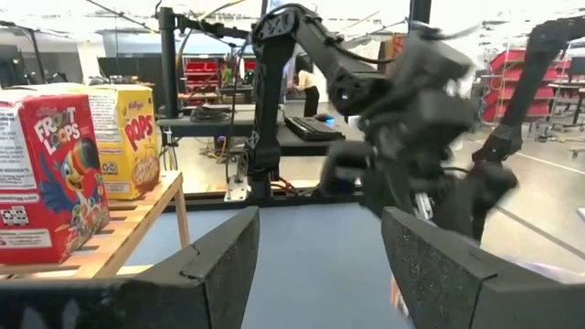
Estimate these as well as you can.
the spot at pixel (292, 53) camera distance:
0.57 metres
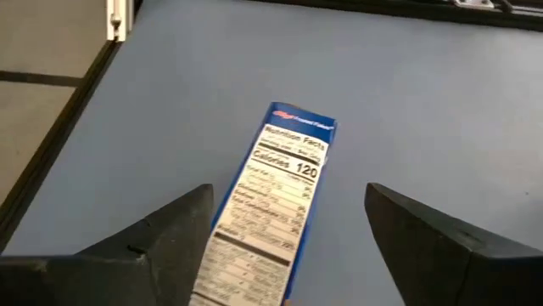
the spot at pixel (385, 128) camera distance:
0.25 metres
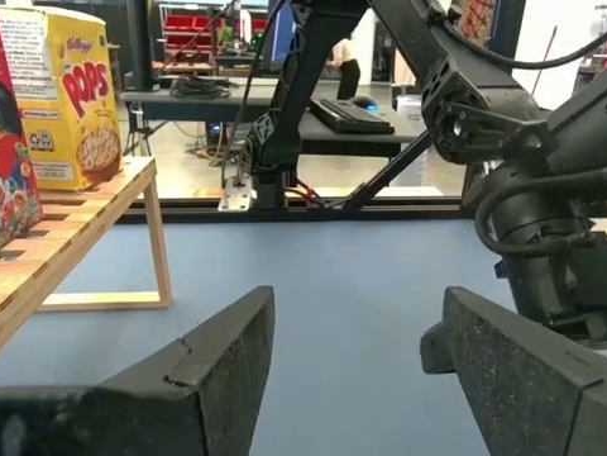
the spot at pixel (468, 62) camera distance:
0.32 metres
